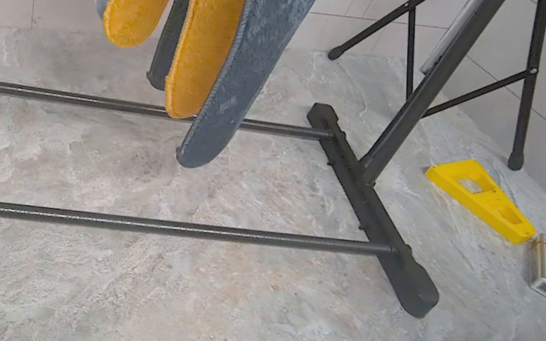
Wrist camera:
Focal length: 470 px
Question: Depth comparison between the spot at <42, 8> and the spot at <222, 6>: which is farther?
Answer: The spot at <42, 8>.

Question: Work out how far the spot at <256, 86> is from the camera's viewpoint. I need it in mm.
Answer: 374 millimetres.

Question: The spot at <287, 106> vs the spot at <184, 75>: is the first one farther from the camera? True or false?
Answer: True.

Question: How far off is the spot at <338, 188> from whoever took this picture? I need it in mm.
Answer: 648 millimetres.

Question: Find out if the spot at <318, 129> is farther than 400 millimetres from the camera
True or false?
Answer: True.

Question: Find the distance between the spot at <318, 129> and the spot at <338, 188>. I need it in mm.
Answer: 96 millimetres.

